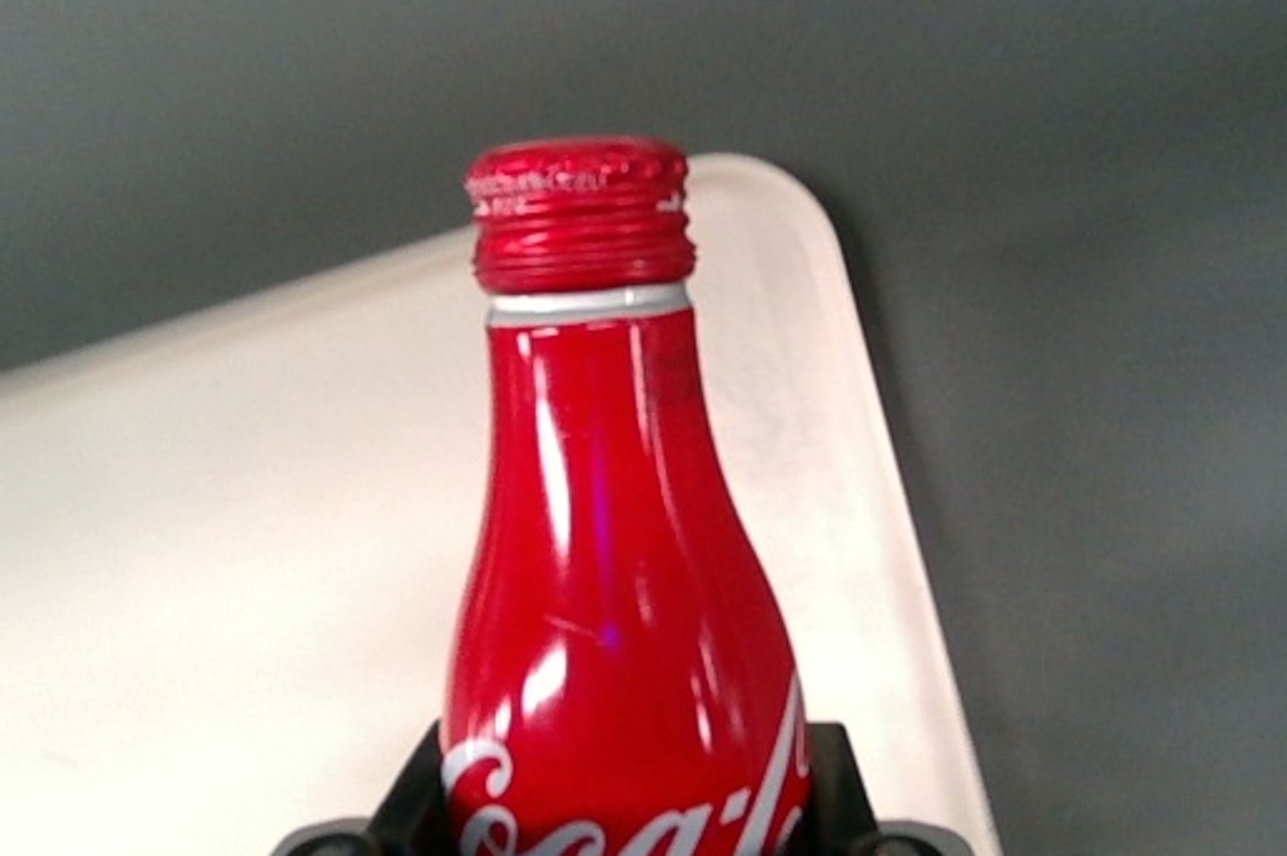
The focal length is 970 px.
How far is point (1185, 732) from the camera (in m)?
0.26
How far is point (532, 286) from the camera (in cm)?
11.3
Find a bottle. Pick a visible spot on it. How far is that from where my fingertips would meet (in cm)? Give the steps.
Where the fingertips would meet: pixel (627, 768), depth ≈ 15.5 cm
Bottle: pixel (622, 717), depth ≈ 11.3 cm
Ahead = object depth - fingertip depth = 11.3 - 15.5 = -4.2 cm
Right of the fingertips ≈ 0.2 cm
Down from the fingertips ≈ -2.1 cm
Total distance = √(ahead² + right² + down²) = √((-4.2)² + 0.2² + (-2.1)²) = 4.7 cm
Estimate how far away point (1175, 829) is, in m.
0.26
